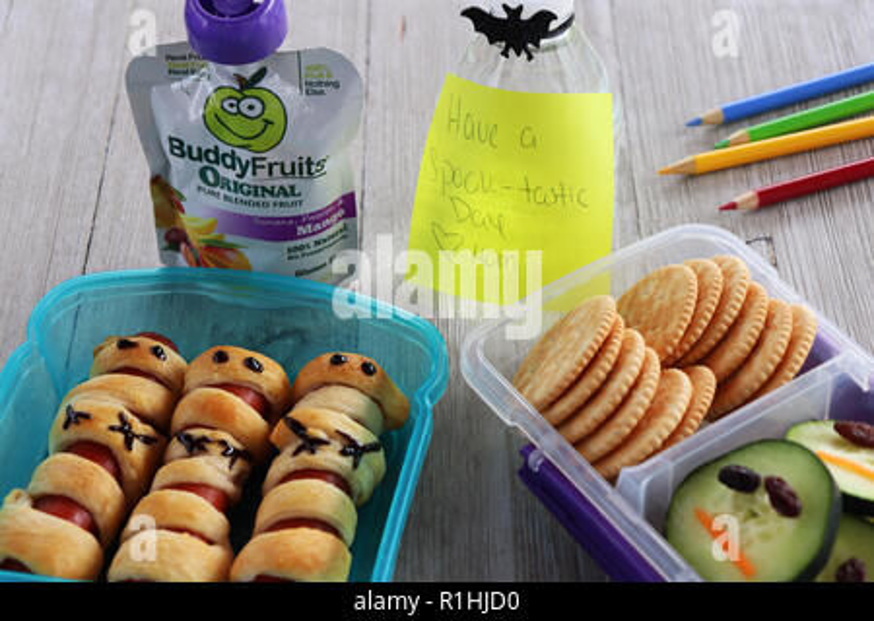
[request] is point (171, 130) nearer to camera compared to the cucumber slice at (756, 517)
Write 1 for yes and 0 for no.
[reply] 0
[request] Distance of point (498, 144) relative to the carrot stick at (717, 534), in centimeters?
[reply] Around 16.0 cm.
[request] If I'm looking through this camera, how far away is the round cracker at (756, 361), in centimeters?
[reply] Around 50.5 cm.
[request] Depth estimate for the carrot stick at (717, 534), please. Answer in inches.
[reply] Around 18.2 in.
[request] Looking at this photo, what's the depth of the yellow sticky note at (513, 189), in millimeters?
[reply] Around 558 mm.
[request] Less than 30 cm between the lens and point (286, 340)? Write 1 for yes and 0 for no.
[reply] 0
